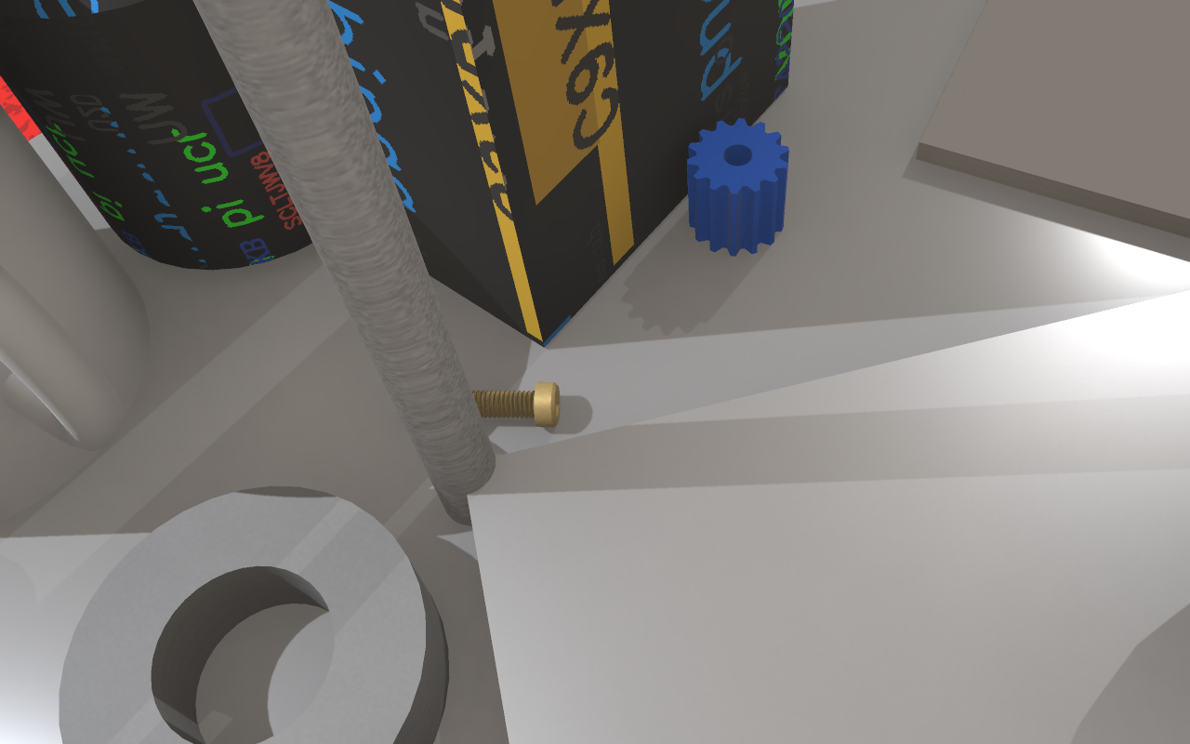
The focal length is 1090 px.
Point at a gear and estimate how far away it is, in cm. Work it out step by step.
Location: (737, 186)
Edge pixels: (731, 256), (740, 118)
Size in the image = √((740 − 731)² + (256 − 118)²) = 138 px
Real size ≈ 3.0 cm
Depth = focal length × real size ÷ size in the image = 1090 × 3.0 ÷ 138 = 23.7 cm
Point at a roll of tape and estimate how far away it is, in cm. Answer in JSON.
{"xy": [236, 578], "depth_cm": 19.8}
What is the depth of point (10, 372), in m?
0.206
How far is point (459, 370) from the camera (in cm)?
17.9
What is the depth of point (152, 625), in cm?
19.1
